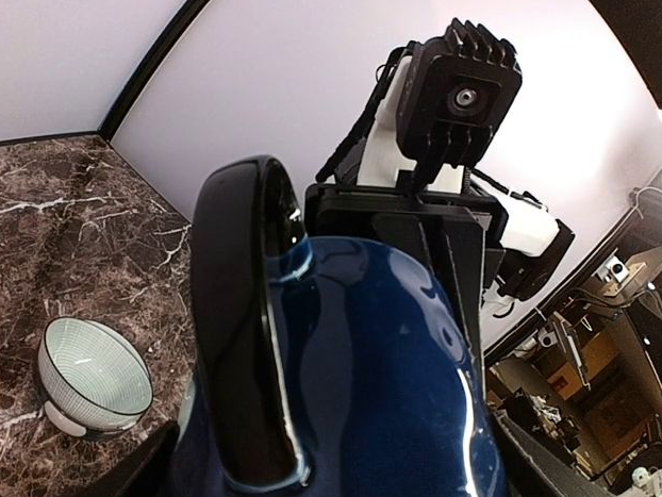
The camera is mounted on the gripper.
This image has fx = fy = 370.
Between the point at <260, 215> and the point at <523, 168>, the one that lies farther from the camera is the point at <523, 168>.
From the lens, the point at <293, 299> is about 8.4 cm away.
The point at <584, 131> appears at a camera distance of 61.3 cm.
